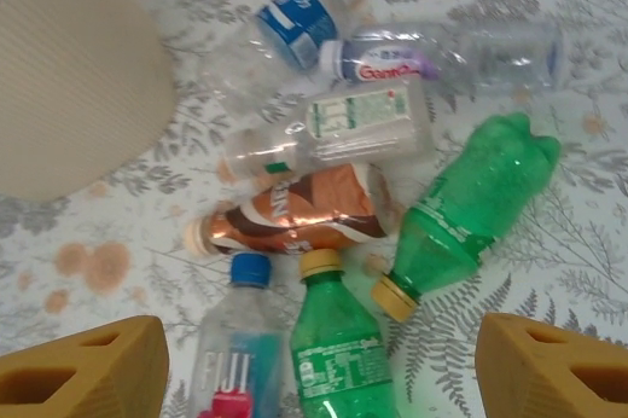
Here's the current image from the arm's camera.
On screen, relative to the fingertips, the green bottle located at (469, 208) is higher.
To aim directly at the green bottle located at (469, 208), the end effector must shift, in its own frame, down.
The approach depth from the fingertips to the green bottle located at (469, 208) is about 19.1cm.
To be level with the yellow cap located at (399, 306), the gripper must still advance 16.7cm.
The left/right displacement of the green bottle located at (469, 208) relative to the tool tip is 9.5cm right.
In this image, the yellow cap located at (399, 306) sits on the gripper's right.
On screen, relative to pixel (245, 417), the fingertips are higher.
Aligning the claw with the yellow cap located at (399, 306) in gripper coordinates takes 5.1cm right and 14.6cm down.
